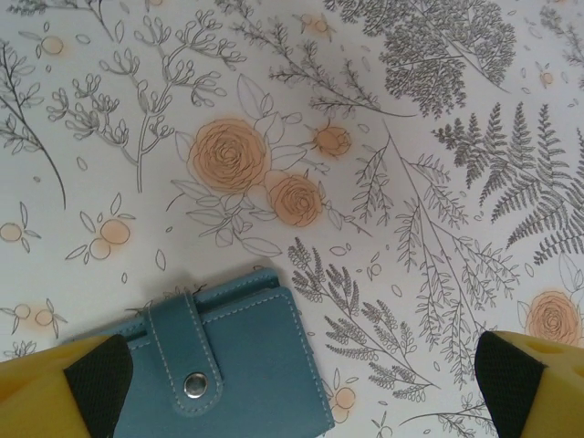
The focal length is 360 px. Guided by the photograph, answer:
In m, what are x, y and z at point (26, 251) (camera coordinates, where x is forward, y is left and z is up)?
(0.156, 0.119, -0.014)

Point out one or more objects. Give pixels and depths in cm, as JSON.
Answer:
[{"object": "card holder", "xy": [239, 367], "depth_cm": 15.9}, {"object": "worktop", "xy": [274, 73], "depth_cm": 19.2}]

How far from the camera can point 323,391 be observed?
6.53 inches

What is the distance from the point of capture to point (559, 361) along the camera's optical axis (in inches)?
2.78

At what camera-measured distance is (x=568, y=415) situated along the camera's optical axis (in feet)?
0.205

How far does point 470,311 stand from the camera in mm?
203

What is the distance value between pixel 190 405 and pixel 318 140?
0.142 m

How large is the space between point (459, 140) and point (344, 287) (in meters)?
0.115

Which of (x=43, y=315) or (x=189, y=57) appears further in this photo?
(x=189, y=57)

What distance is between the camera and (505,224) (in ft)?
0.706

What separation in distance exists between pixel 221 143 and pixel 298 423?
0.140 meters

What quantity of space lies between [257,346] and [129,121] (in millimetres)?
124

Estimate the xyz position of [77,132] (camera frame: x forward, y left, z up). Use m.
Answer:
(0.166, 0.103, 0.041)

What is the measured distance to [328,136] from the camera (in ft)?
0.642

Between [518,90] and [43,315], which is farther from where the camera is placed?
[518,90]

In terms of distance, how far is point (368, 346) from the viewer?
18.7 cm

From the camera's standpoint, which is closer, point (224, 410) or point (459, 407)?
point (224, 410)

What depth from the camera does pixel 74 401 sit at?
72 mm
